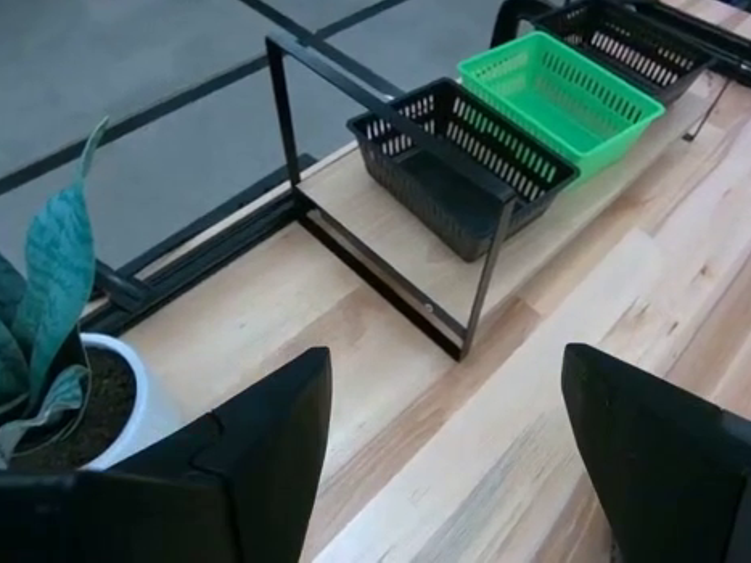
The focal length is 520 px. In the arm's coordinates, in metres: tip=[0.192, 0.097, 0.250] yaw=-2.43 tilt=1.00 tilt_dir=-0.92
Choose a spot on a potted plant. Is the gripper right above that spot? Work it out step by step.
Potted plant: pixel (16, 393)
Going straight down, the gripper lands: below the image
Gap right in the image ≈ -0.185 m
Gap up in the image ≈ 0.057 m
Image right, in the arm's axes = (cos(yaw), sin(yaw)) = (cos(-2.43), sin(-2.43)) = (-0.757, -0.653)
Image up, in the arm's axes = (-sin(yaw), cos(yaw)) = (0.653, -0.757)
Move = gap right × image right + gap up × image up = -0.185 × (-0.757, -0.653) + 0.057 × (0.653, -0.757) = (0.177, 0.078) m
Target = tip + move = (0.192, 0.097) + (0.177, 0.078) = (0.369, 0.175) m
Length of the move = √(0.177² + 0.078²) = 0.193 m
Lined up (within 0.02 m)? 0.193 ≥ 0.02, so no
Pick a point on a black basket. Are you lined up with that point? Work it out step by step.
Black basket: pixel (410, 184)
Going straight down, the gripper lands: below the image
Gap right in the image ≈ 0.014 m
Gap up in the image ≈ 0.256 m
Image right, in the arm's axes = (cos(yaw), sin(yaw)) = (cos(-2.43), sin(-2.43)) = (-0.757, -0.653)
Image up, in the arm's axes = (-sin(yaw), cos(yaw)) = (0.653, -0.757)
Move = gap right × image right + gap up × image up = 0.014 × (-0.757, -0.653) + 0.256 × (0.653, -0.757) = (0.157, -0.203) m
Target = tip + move = (0.192, 0.097) + (0.157, -0.203) = (0.349, -0.106) m
Length of the move = √(0.157² + (-0.203)²) = 0.257 m
Lined up (within 0.02 m)? 0.257 ≥ 0.02, so no
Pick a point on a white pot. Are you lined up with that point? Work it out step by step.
White pot: pixel (156, 420)
Going straight down, the gripper lands: below the image
Gap right in the image ≈ -0.142 m
Gap up in the image ≈ 0.072 m
Image right, in the arm's axes = (cos(yaw), sin(yaw)) = (cos(-2.43), sin(-2.43)) = (-0.757, -0.653)
Image up, in the arm's axes = (-sin(yaw), cos(yaw)) = (0.653, -0.757)
Move = gap right × image right + gap up × image up = -0.142 × (-0.757, -0.653) + 0.072 × (0.653, -0.757) = (0.155, 0.038) m
Target = tip + move = (0.192, 0.097) + (0.155, 0.038) = (0.347, 0.135) m
Length of the move = √(0.155² + 0.038²) = 0.160 m
Lined up (within 0.02 m)? 0.160 ≥ 0.02, so no
